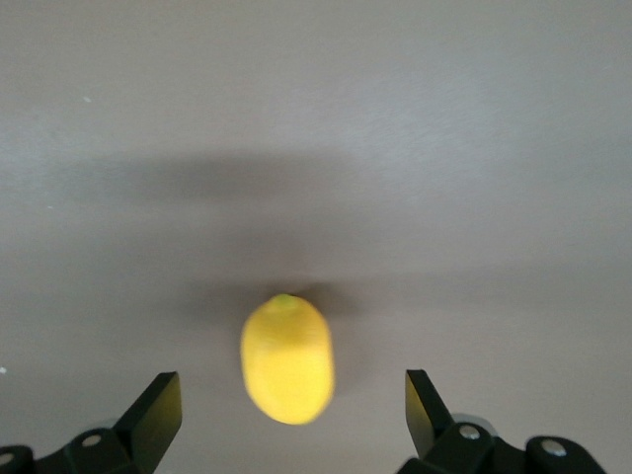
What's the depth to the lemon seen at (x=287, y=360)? 23.3 centimetres
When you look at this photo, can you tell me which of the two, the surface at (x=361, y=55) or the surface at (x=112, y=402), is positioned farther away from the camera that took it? The surface at (x=112, y=402)
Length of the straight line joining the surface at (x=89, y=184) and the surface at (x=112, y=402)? 17.3 centimetres
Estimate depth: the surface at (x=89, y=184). 26.7 centimetres
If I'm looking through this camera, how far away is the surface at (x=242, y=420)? 30.4 centimetres
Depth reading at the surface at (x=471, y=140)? 25.7 centimetres
